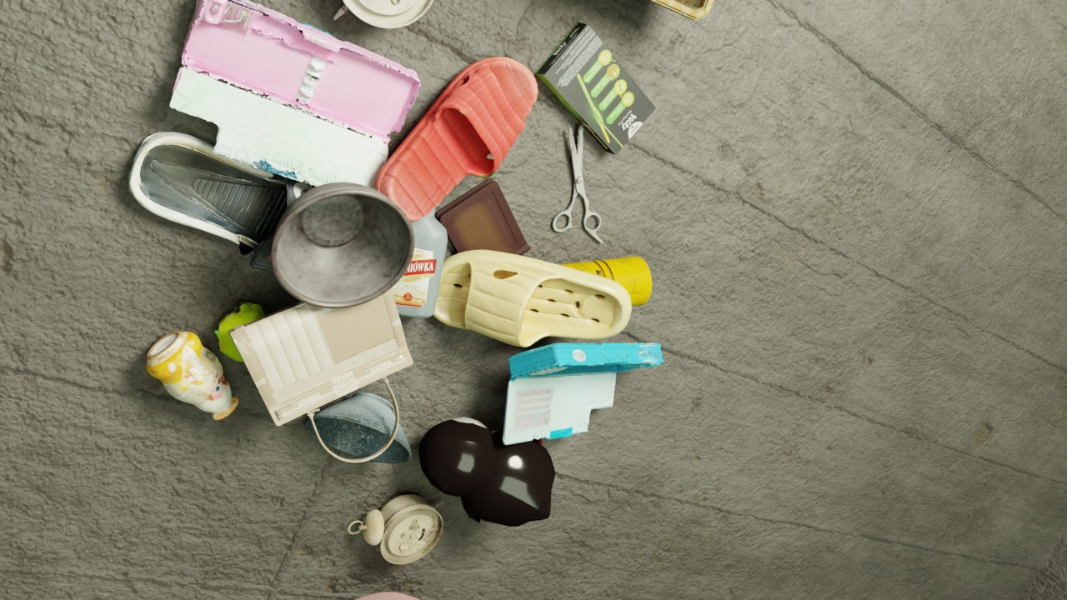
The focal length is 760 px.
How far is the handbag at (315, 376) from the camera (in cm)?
86.7
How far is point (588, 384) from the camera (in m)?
1.006
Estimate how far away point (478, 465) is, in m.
0.961
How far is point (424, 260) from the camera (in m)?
0.892
